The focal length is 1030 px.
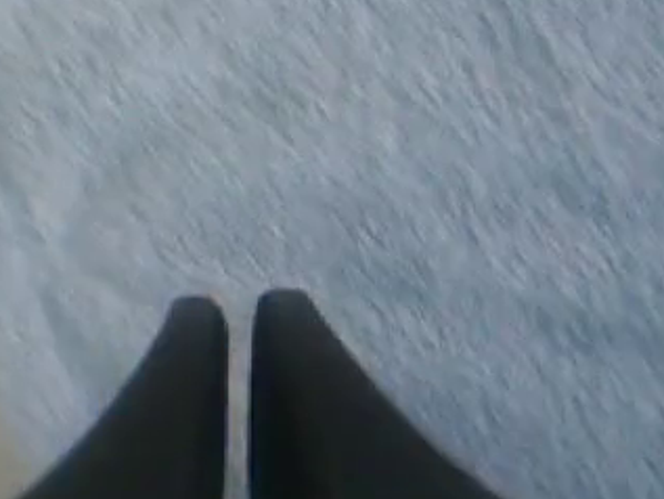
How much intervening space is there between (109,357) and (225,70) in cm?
6.8

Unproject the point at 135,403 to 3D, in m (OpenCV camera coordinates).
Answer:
(-0.017, 0.013, 0.090)

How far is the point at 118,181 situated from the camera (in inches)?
8.80

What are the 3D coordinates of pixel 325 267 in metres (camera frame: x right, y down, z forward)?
(-0.001, 0.004, 0.217)

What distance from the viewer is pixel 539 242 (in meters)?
0.21

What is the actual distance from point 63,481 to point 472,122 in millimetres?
148

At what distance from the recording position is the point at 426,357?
214 millimetres

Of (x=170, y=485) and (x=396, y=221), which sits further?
(x=396, y=221)

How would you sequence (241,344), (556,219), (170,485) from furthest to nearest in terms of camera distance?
(556,219), (241,344), (170,485)

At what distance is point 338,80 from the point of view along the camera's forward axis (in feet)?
0.70

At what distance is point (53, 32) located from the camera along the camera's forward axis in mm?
223

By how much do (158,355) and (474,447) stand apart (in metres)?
0.13

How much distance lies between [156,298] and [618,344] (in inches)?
3.73

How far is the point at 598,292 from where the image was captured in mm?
210

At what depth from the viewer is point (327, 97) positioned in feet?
0.70

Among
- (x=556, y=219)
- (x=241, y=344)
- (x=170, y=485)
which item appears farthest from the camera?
(x=556, y=219)

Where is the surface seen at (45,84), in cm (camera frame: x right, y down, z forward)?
(-6.4, -3.7, 22.4)

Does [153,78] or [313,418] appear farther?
[153,78]

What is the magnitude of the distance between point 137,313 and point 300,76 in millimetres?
63

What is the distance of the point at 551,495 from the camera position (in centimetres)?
21.5

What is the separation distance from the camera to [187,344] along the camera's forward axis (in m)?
0.10

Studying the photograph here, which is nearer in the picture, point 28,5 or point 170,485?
point 170,485

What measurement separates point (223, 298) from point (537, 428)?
0.07 meters
